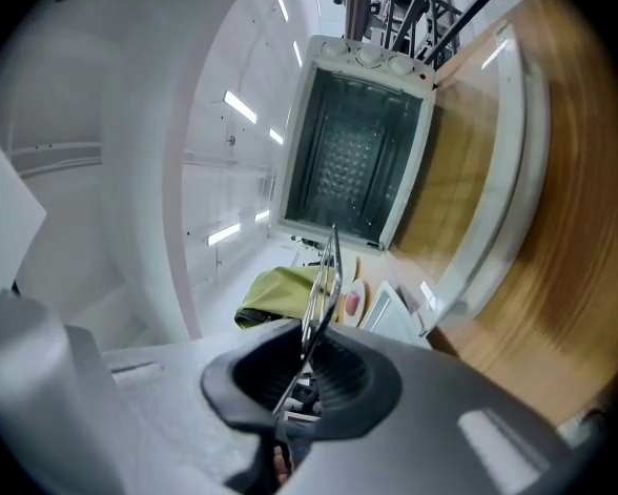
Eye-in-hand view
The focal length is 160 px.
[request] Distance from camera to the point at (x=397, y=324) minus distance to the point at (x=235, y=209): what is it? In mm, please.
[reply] -3906
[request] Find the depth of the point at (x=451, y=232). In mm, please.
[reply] 166
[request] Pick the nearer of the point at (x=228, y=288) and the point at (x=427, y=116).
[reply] point at (x=427, y=116)
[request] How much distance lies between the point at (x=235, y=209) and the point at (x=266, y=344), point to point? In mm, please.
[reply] 4676
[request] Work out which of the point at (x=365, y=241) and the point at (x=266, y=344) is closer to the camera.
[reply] point at (x=266, y=344)
